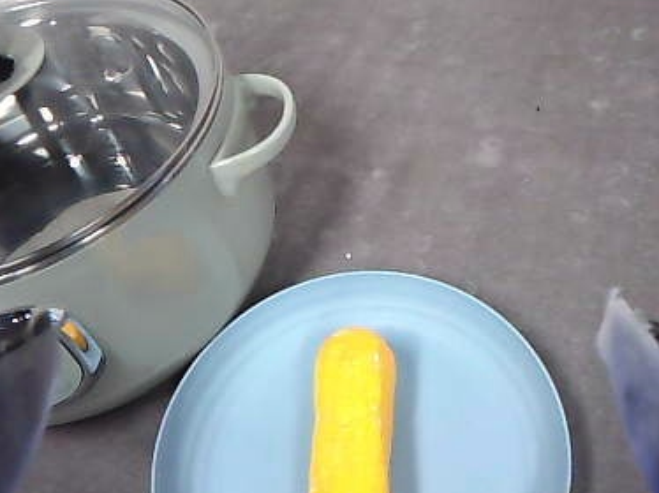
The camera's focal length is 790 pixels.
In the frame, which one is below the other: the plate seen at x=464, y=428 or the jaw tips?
In the frame, the plate seen at x=464, y=428 is below the jaw tips.
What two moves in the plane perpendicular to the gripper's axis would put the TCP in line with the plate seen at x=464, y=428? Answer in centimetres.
To center the plate seen at x=464, y=428 on the tool axis, the gripper moves 6.3 cm right and 18.9 cm down.
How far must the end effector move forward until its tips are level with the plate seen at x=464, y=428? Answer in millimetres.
The approach-axis offset between the TCP and the plate seen at x=464, y=428 is 210 mm.
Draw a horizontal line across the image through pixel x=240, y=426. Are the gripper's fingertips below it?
No.
